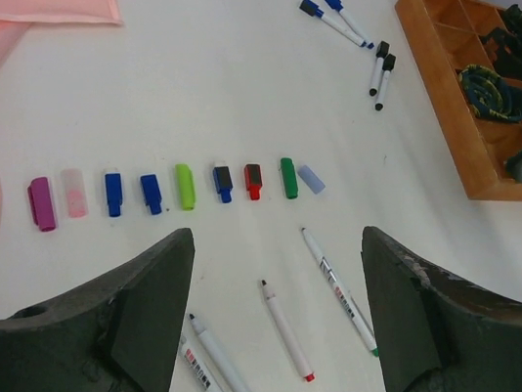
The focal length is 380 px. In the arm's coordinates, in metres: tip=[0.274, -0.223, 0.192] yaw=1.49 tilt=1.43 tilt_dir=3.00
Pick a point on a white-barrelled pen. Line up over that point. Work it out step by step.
White-barrelled pen: at (301, 364)
Spot straight below the gripper: (195, 322)
Gap right in the picture ≈ 0.087 m
Gap up in the picture ≈ -0.026 m
Picture right, in the arm's axes = (cos(yaw), sin(yaw)) = (cos(1.49), sin(1.49)) = (0.081, 0.997)
Picture up, in the arm's axes = (-sin(yaw), cos(yaw)) = (-0.997, 0.081)
Move = gap right · picture right + gap up · picture up = 0.087 · (0.081, 0.997) + (-0.026) · (-0.997, 0.081) = (0.033, 0.085) m
Target = tip + move = (0.274, -0.223) + (0.033, 0.085) = (0.307, -0.138) m
Length of the move = √(0.033² + 0.085²) = 0.091 m
Lined up already (within 0.02 m)? 0.091 ≥ 0.02, so no
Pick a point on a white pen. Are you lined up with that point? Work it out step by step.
White pen: at (349, 305)
Spot straight below the gripper: (195, 322)
Gap right in the picture ≈ 0.134 m
Gap up in the picture ≈ 0.022 m
Picture right, in the arm's axes = (cos(yaw), sin(yaw)) = (cos(1.49), sin(1.49)) = (0.081, 0.997)
Picture up, in the arm's axes = (-sin(yaw), cos(yaw)) = (-0.997, 0.081)
Move = gap right · picture right + gap up · picture up = 0.134 · (0.081, 0.997) + 0.022 · (-0.997, 0.081) = (-0.011, 0.135) m
Target = tip + move = (0.274, -0.223) + (-0.011, 0.135) = (0.263, -0.088) m
Length of the move = √((-0.011)² + 0.135²) = 0.135 m
Lined up (within 0.02 m)? 0.135 ≥ 0.02, so no
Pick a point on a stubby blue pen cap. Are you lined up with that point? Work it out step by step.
Stubby blue pen cap: at (308, 6)
Spot straight below the gripper: (195, 322)
Gap right in the picture ≈ 0.103 m
Gap up in the picture ≈ 0.411 m
Picture right, in the arm's axes = (cos(yaw), sin(yaw)) = (cos(1.49), sin(1.49)) = (0.081, 0.997)
Picture up, in the arm's axes = (-sin(yaw), cos(yaw)) = (-0.997, 0.081)
Move = gap right · picture right + gap up · picture up = 0.103 · (0.081, 0.997) + 0.411 · (-0.997, 0.081) = (-0.401, 0.136) m
Target = tip + move = (0.274, -0.223) + (-0.401, 0.136) = (-0.127, -0.087) m
Length of the move = √((-0.401)² + 0.136²) = 0.423 m
Lined up (within 0.02 m)? 0.423 ≥ 0.02, so no
